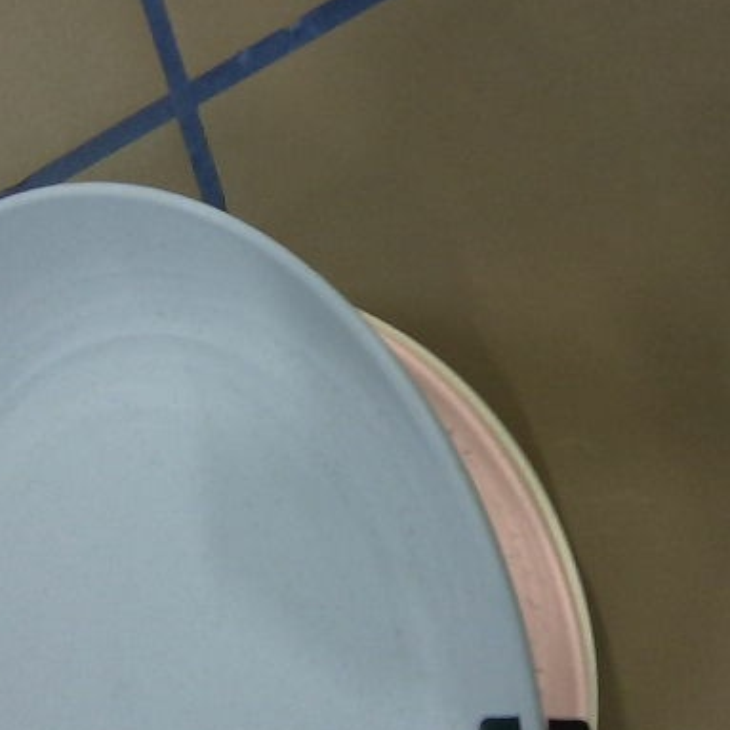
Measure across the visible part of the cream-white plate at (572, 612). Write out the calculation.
Physical size: about 11.5 cm
Edges: (431, 352), (597, 716)
Size in the image = sqrt((597 - 431)^2 + (716 - 352)^2) = 400 px
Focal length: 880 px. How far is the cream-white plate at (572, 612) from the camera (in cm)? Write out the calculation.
Depth = focal length * physical size / size in the image = 880 * 11.5 / 400 = 25.3 cm
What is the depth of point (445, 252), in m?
0.287
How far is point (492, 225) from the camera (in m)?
0.280
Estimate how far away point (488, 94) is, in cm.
27.9
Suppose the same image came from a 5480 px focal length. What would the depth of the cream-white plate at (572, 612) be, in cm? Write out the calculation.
Depth = focal length * physical size / size in the image = 5480 * 11.5 / 400 = 157.6 cm
